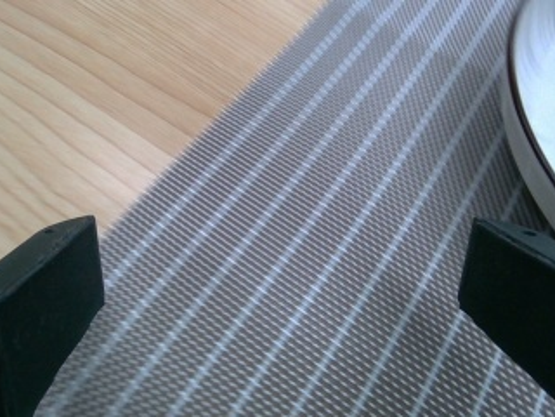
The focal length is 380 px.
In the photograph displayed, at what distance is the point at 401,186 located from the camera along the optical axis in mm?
132

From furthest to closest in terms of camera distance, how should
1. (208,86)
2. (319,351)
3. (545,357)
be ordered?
(208,86) > (319,351) > (545,357)

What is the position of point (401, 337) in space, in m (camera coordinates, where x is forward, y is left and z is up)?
(0.109, -0.035, -0.036)

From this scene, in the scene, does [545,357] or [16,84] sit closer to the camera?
[545,357]

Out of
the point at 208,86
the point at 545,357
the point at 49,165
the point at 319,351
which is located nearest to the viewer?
the point at 545,357

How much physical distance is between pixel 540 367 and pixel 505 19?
6.29 inches

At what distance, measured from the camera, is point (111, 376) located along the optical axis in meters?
0.098

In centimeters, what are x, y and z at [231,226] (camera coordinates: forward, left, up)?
(12.0, 1.5, -0.6)

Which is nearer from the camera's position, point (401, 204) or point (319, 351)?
point (319, 351)

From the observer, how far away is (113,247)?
0.114 m

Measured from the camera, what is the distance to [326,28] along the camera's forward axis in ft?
0.544

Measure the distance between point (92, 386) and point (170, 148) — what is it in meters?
0.079

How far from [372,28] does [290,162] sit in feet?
0.261

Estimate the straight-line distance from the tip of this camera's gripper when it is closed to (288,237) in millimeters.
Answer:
9

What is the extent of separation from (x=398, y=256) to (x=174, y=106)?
0.315ft

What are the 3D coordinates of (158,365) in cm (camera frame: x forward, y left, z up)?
(10.0, 3.2, -4.3)

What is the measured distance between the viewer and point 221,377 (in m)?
0.100

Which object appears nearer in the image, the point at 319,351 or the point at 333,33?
the point at 319,351

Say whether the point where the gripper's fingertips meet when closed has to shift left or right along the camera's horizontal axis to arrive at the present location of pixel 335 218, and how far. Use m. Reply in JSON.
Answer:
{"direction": "right", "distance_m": 0.019}

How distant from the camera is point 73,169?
0.415 ft

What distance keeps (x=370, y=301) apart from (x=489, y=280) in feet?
0.121

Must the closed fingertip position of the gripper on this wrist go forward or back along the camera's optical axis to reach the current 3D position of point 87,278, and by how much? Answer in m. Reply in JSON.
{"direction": "back", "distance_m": 0.035}

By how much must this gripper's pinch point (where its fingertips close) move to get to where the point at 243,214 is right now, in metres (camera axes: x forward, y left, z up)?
(0.010, 0.010, 0.004)

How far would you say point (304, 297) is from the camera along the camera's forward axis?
0.112 m

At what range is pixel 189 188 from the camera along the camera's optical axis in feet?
0.412

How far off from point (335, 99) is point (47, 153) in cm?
10.9

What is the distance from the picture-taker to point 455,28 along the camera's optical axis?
170mm
